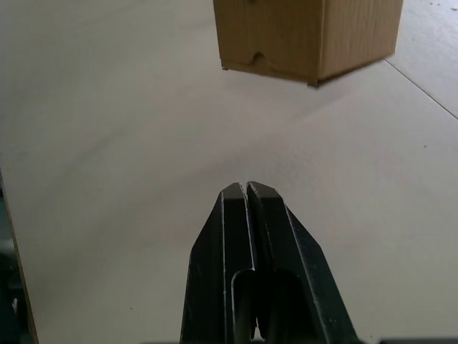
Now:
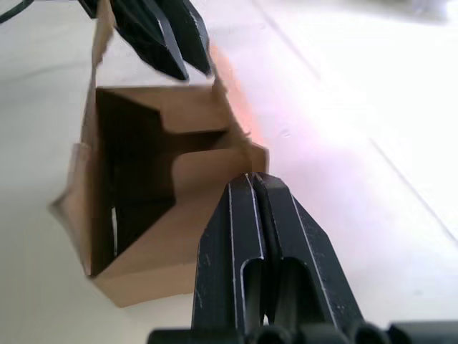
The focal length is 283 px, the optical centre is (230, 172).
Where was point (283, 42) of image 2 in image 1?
out of view
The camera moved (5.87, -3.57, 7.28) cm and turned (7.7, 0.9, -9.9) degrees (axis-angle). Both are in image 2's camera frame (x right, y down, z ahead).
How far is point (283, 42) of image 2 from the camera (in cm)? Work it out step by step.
In image 1: out of view, so can't triangulate
Estimated depth ≈ 31.2 cm
